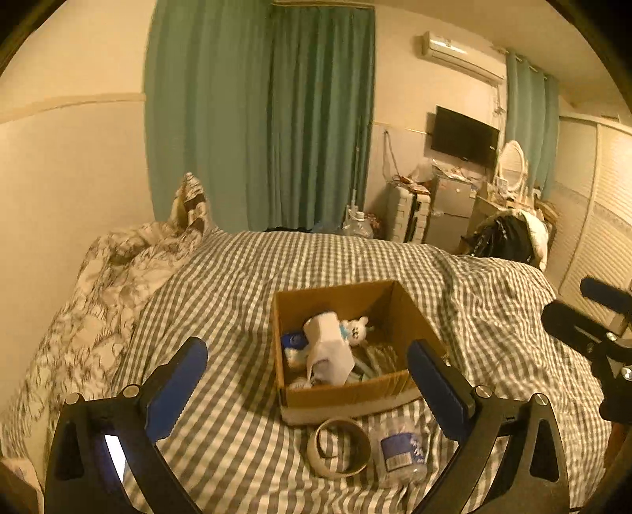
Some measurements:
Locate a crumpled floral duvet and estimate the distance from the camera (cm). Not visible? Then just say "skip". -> <99, 284>, 39.5 centimeters
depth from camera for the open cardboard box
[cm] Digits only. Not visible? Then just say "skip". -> 25.1
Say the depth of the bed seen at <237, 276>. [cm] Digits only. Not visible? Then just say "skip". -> 55.7
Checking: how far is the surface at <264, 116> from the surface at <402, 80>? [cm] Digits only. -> 133.1
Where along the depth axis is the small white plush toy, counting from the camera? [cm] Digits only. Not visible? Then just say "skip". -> 40.1
